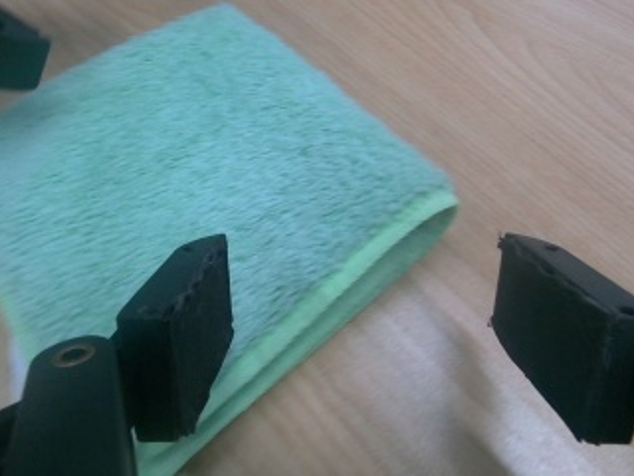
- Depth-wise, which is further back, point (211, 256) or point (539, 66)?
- Point (539, 66).
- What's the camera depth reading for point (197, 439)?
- 3.8 inches.
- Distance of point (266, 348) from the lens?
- 4.4 inches.
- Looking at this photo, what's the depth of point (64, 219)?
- 5.2 inches.
